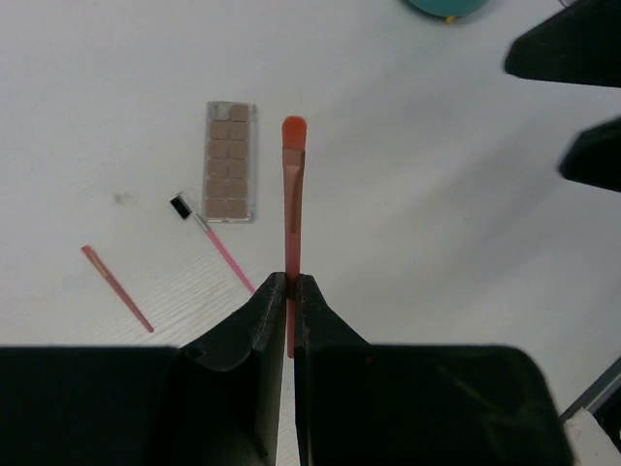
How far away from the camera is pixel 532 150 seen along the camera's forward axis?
1.489 ft

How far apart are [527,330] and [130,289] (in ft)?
1.35

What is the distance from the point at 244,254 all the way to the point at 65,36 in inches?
11.78

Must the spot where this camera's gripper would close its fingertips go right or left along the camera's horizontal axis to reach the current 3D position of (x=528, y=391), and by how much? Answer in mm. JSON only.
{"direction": "right", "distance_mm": 24}

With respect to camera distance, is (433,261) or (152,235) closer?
(152,235)

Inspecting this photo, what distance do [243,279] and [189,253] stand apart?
2.26 inches

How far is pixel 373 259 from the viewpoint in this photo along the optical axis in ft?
1.30

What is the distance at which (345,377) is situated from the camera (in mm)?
39

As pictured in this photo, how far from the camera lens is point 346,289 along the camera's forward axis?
1.267 ft

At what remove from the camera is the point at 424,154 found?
43.0 cm

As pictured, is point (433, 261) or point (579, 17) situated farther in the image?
point (433, 261)

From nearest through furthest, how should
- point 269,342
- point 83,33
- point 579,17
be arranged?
point 269,342, point 579,17, point 83,33

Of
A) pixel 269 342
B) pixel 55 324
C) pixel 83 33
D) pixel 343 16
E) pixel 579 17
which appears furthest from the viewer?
pixel 343 16

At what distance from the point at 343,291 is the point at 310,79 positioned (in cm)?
24.0

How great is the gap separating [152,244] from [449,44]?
0.42m

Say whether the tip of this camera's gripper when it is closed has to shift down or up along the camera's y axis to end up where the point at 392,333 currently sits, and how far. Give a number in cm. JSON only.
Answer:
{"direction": "down", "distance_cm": 7.9}

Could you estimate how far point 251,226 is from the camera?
1.260 ft

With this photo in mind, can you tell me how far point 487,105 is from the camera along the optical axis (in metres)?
0.46

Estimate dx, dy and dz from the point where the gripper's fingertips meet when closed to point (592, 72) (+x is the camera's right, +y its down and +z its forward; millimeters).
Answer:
(122, -85, 3)

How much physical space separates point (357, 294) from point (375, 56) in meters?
0.28

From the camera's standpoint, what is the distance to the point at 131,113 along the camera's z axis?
38.9cm

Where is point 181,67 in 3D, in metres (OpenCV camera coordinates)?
(-0.135, -0.186, 0.407)

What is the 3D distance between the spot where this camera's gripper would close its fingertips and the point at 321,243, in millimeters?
243

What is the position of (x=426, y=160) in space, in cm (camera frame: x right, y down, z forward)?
(13.6, -8.9, 42.9)

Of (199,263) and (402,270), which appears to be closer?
(199,263)

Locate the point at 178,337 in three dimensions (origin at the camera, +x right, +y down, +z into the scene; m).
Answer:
(-0.120, 0.092, 0.353)

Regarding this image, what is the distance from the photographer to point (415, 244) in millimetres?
407
